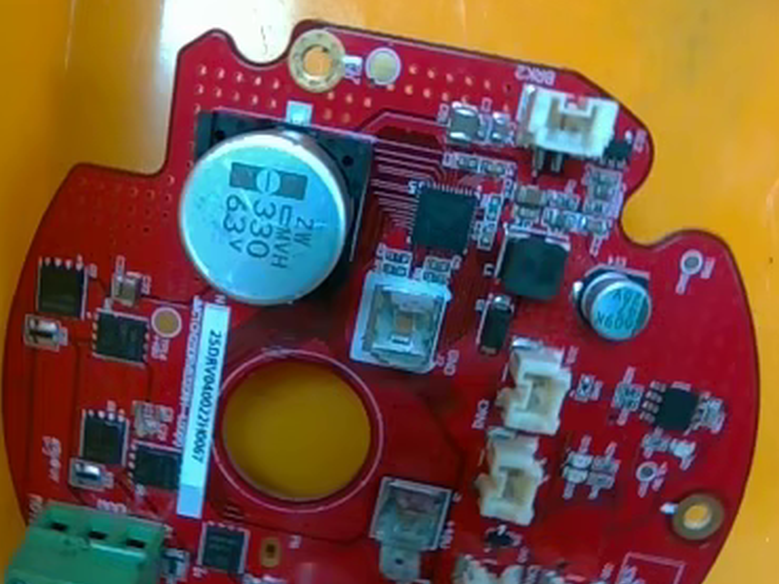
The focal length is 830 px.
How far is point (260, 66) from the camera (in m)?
0.101
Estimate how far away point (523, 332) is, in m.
0.106
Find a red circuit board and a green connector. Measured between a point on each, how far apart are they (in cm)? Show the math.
Red circuit board: pixel (622, 521), depth: about 11.2 cm
Green connector: pixel (64, 563), depth: about 10.3 cm
Gap in the image plane: about 7.3 cm
Depth gap = 11.2 - 10.3 = 0.9 cm
Distance = sqrt(gap in the image plane^2 + depth gap^2) = sqrt(7.3^2 + 0.9^2) = 7.4 cm
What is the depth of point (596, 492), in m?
0.111
